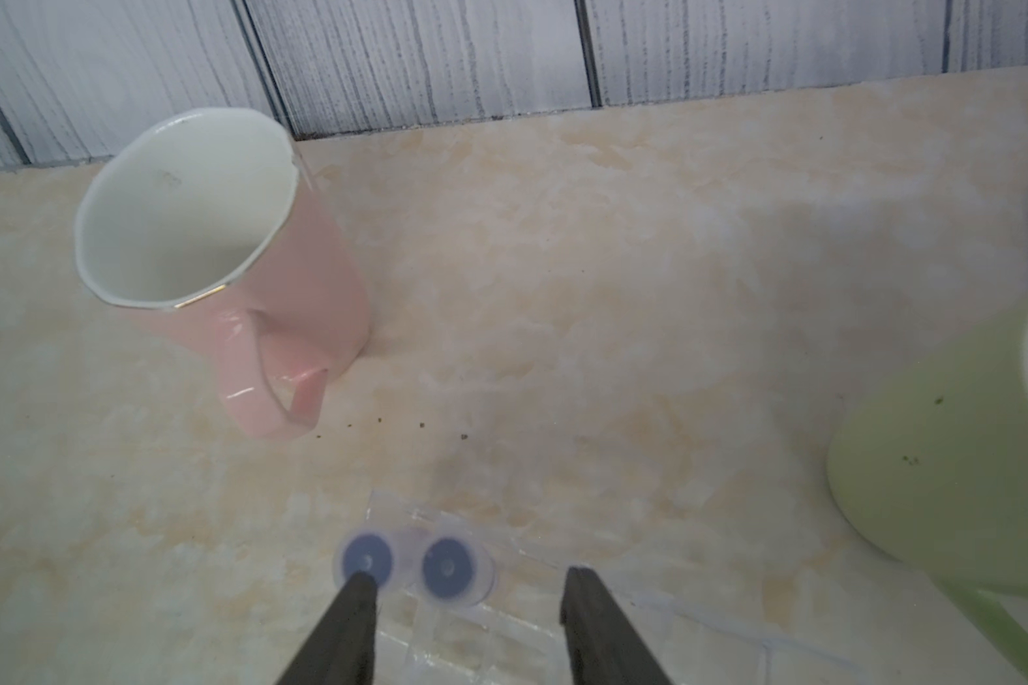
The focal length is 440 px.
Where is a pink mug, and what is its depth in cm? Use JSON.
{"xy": [207, 234], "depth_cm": 19.1}
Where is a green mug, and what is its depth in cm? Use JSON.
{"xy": [964, 460], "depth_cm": 12.6}
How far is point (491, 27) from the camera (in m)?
0.27
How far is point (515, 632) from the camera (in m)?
0.18
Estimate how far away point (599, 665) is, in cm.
6.8
